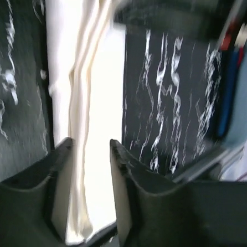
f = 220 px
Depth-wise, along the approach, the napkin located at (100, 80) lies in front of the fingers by 9.7 centimetres.
